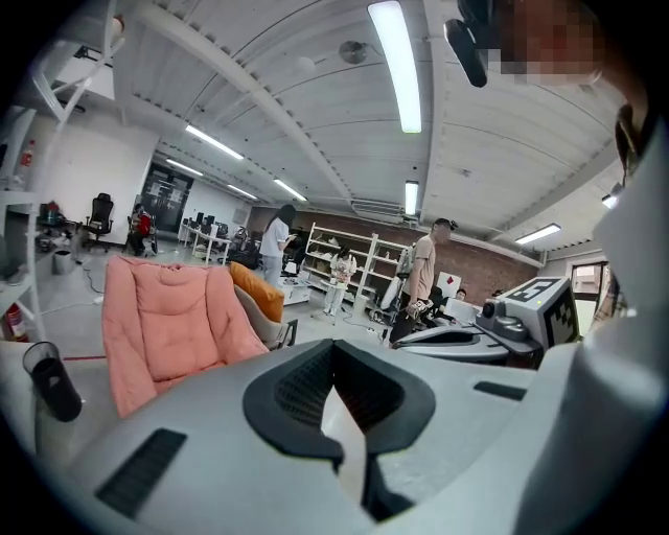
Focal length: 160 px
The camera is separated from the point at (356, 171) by 116.8 inches.
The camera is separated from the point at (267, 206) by 201.5 inches.
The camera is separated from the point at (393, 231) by 169.9 inches.
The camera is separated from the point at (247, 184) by 185.0 inches.
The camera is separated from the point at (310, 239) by 194.8 inches.
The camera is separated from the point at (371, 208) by 163.6 inches.
